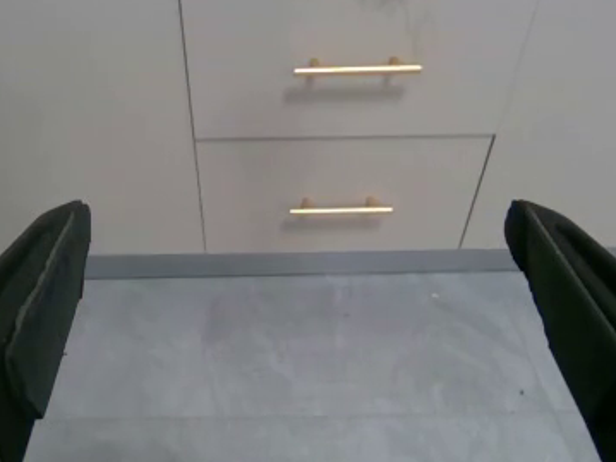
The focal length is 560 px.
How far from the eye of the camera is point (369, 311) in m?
0.988

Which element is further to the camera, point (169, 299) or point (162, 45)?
point (169, 299)

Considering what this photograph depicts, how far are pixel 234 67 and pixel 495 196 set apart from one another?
0.447 m

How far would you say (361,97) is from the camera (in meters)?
0.738

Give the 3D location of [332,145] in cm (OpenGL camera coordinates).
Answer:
(3.2, 12.0, -78.6)

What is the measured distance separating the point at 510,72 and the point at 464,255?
39.7cm

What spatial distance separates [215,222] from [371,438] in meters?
0.398

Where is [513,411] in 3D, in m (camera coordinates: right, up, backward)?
(0.305, -0.270, -0.858)

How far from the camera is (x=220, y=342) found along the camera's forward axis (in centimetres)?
92.2

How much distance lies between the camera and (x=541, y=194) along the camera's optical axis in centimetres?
88.0

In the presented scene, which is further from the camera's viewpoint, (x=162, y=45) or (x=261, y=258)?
(x=261, y=258)

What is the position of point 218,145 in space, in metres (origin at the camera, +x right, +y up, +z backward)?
(-0.126, 0.120, -0.771)

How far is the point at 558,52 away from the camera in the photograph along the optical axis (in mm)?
724

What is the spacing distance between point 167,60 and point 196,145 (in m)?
0.128

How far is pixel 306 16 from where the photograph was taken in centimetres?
65.9

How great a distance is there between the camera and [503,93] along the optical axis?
75.6 centimetres

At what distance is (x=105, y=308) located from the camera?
95.9 cm

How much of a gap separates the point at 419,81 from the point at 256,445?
54.9cm

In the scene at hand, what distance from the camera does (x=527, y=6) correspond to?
678 mm

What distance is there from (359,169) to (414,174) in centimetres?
8.3

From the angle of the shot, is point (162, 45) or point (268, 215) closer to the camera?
point (162, 45)
